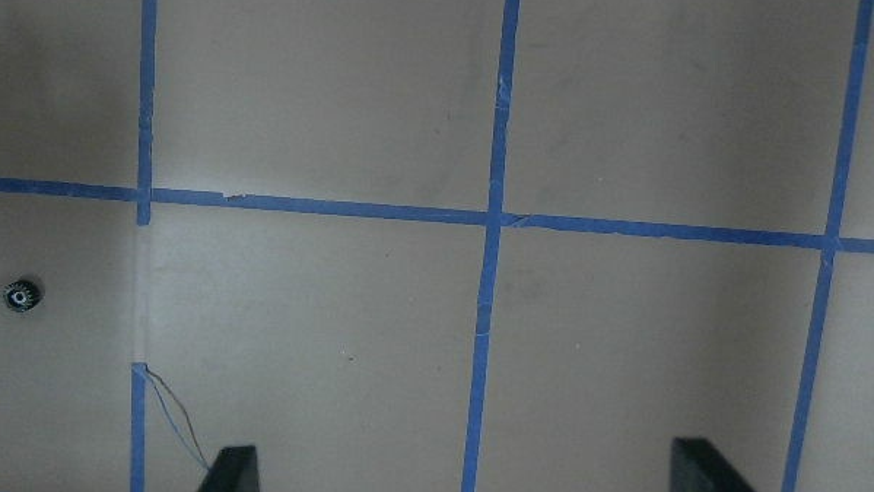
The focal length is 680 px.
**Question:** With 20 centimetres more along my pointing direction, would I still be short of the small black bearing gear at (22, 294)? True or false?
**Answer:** True.

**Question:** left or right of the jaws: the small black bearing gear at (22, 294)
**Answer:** left

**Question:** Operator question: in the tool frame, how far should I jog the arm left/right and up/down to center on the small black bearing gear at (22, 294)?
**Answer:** Left by 28.7 centimetres and down by 3.5 centimetres.

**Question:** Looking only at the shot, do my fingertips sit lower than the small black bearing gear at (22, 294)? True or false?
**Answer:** True.

